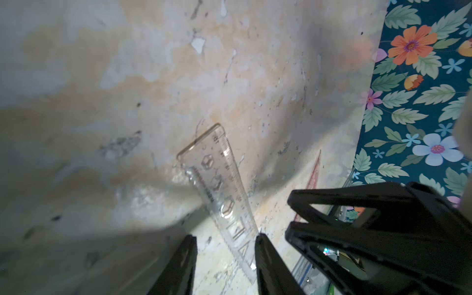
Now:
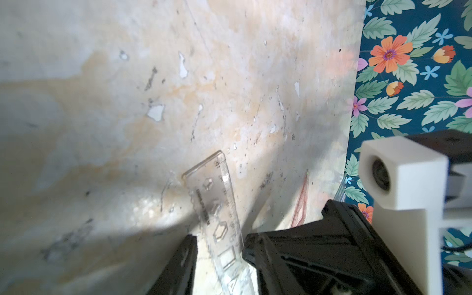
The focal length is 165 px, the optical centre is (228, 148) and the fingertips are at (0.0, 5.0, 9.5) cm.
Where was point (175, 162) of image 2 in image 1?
[210, 101]
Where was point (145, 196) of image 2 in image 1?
[183, 125]
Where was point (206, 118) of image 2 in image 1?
[239, 65]
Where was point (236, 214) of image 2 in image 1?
[255, 172]
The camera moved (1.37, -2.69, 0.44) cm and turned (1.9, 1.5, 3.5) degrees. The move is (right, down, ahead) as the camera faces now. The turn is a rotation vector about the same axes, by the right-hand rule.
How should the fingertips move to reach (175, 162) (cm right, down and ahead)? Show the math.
Match in image 1: (210, 101)
Lens distortion: small
Corrected for the turn = (210, 101) rotated by (-1.9, -1.5, -3.5) degrees = (203, 108)
Parallax in y = 108 − 162 = -54 px
Pixels from centre = 108 − 148 = -40 px
Depth = (focal length × move down − pixels from centre × move ahead) ÷ parallax = (165 × (-2.69) − (-40) × 0.44) ÷ (-54) = (-443.85 − (-17.6)) ÷ (-54) = -426.25 ÷ (-54) = 7.9 cm
Right of the camera = (x − centre x) × depth ÷ focal length = (175 − 228) × 7.9 ÷ 165 = -2.5 cm
Down from the camera = (y − centre y) × depth ÷ focal length = (162 − 148) × 7.9 ÷ 165 = 0.7 cm
Offset = (right, down, depth) − fingertips = (-2.5, 0.7, 7.9) − (0.0, 5.0, 9.5) = (-2.5, -4.3, -1.6) cm
Between the fingers? no
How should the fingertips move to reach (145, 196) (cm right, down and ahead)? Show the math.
Match in image 1: (183, 125)
Lens distortion: small
Corrected for the turn = (183, 125) rotated by (-1.9, -1.5, -3.5) degrees = (177, 133)
Parallax in y = 133 − 196 = -63 px
Pixels from centre = 133 − 148 = -15 px
Depth = (focal length × move down − pixels from centre × move ahead) ÷ parallax = (165 × (-2.69) − (-15) × 0.44) ÷ (-63) = (-443.85 − (-6.6)) ÷ (-63) = -437.25 ÷ (-63) = 6.9 cm
Right of the camera = (x − centre x) × depth ÷ focal length = (145 − 228) × 6.9 ÷ 165 = -3.5 cm
Down from the camera = (y − centre y) × depth ÷ focal length = (196 − 148) × 6.9 ÷ 165 = 2.0 cm
Offset = (right, down, depth) − fingertips = (-3.5, 2.0, 6.9) − (0.0, 5.0, 9.5) = (-3.5, -3.0, -2.6) cm
Between the fingers? no
